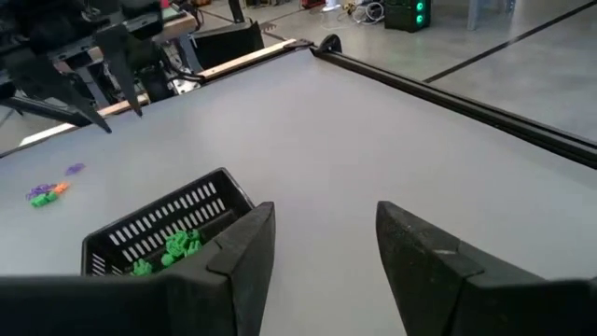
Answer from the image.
Please report the distance between the lens and point x=349, y=271. [cm] Round it.
Answer: 27 cm
Distance of point x=340, y=161 from the lens? [cm] Round it.
Answer: 39 cm
Measure how much further back point x=117, y=124 is relative to point x=510, y=217. [cm] Round it.
Answer: 38 cm
Camera-to-point x=56, y=134 range? [cm] Round it.
Answer: 67 cm
Which is closest to the camera between point x=534, y=14 and point x=158, y=220?
Answer: Point x=158, y=220
Determine the distance from point x=56, y=134 to point x=534, y=14. [cm] Round it.
Answer: 369 cm
how far apart point x=340, y=161 and point x=510, y=217
[cm] Round it.
Answer: 19 cm
